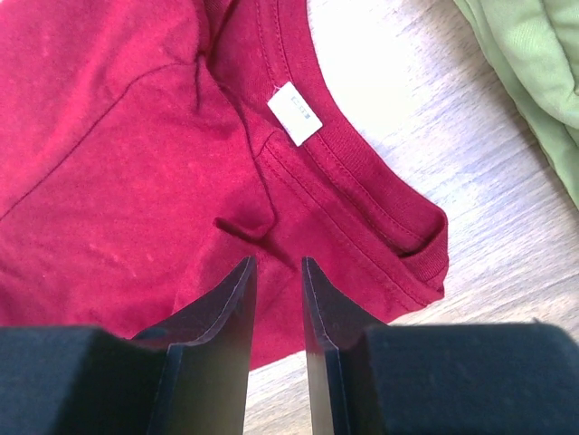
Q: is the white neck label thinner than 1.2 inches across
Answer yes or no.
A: yes
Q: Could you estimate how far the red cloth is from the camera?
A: about 7.3 inches
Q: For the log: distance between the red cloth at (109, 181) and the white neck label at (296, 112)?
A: about 4.1 inches
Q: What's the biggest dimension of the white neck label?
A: about 1.1 inches
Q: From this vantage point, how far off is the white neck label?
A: about 6.8 inches
